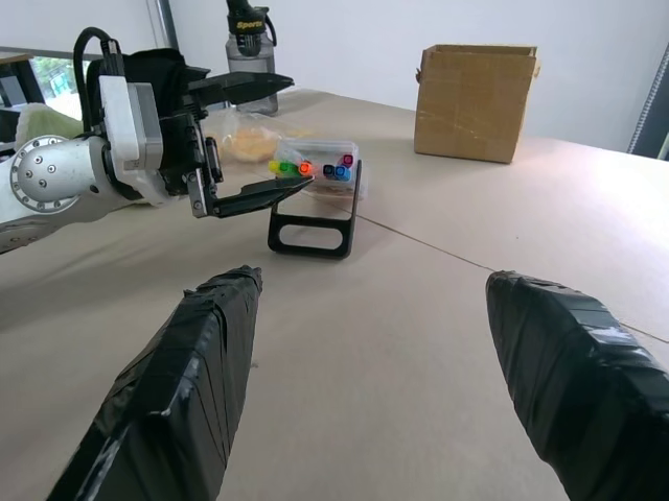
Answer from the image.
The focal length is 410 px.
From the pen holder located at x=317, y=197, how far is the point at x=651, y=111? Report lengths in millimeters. It's about 567 mm.
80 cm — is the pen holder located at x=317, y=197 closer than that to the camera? Yes.
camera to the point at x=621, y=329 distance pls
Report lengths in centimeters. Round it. I'd estimate 7 cm.
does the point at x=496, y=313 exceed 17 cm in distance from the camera No.
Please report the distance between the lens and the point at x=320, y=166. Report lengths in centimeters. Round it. Approximately 35 cm.
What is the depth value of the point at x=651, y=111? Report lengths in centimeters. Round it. Around 63 cm.
